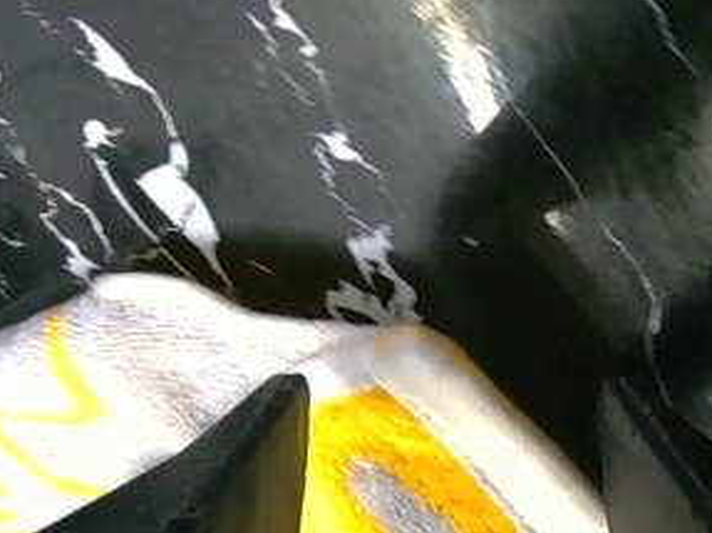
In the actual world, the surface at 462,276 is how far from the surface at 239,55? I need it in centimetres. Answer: I get 4.7 cm.
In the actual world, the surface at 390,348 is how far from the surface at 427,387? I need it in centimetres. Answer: I get 0.8 cm.
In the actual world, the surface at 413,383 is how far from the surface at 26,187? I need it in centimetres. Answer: I get 10.4 cm.
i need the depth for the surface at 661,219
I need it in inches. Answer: Maybe 4.8 in.
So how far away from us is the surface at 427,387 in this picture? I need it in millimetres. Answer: It's roughly 145 mm from the lens.
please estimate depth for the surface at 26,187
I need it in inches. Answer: Its depth is about 8.2 in.
